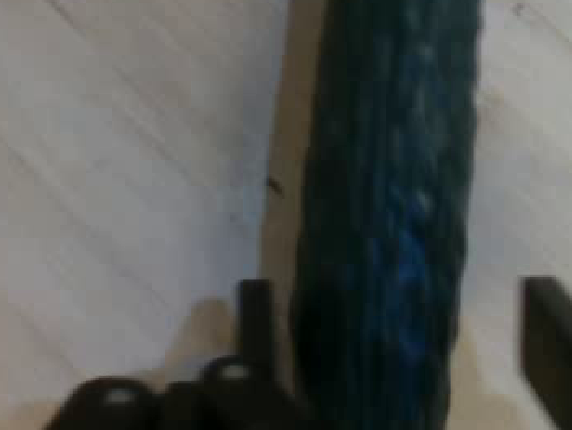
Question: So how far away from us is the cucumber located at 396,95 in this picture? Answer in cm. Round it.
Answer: 19 centimetres

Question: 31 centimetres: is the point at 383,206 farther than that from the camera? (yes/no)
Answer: no

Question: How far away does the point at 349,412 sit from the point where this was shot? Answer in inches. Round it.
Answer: 7 inches

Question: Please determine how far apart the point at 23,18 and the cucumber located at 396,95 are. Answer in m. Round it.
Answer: 0.09 metres

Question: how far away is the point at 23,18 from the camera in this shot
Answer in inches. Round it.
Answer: 9 inches

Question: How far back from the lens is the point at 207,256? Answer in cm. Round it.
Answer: 23 centimetres

